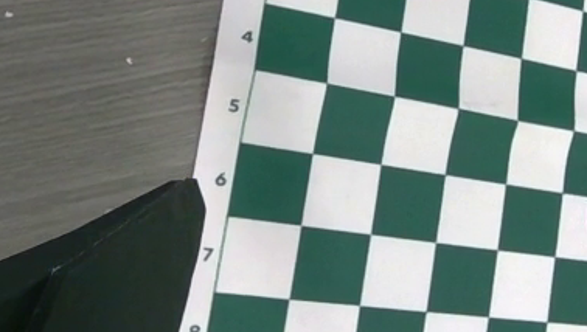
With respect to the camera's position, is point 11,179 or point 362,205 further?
point 362,205

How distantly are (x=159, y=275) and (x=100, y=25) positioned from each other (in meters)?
0.23

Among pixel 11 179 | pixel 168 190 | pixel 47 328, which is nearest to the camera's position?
pixel 47 328

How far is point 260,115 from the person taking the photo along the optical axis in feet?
1.14

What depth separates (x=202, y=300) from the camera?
1.122 ft

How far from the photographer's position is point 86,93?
1.099ft

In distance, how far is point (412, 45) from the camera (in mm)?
359

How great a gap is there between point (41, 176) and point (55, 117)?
28mm

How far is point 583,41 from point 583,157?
0.07 m

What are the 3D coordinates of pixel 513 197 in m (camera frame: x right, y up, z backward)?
(0.124, -0.018, -0.368)

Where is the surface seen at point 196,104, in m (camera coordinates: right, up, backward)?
(-0.046, 0.031, -0.343)

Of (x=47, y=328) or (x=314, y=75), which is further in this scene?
(x=314, y=75)

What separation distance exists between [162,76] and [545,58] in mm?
213

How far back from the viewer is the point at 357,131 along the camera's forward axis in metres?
0.35

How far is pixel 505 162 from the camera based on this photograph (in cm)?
36.7

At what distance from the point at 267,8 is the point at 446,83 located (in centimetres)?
10.4

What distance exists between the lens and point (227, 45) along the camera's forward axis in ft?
1.12

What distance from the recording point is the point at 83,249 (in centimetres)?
10.9

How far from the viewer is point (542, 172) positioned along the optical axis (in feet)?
1.22

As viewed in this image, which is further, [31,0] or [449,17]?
[449,17]

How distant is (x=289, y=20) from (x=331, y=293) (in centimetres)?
14.2

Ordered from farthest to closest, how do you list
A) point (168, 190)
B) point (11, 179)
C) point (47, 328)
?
point (11, 179)
point (168, 190)
point (47, 328)

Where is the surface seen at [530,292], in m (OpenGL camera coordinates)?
(0.134, -0.072, -0.369)
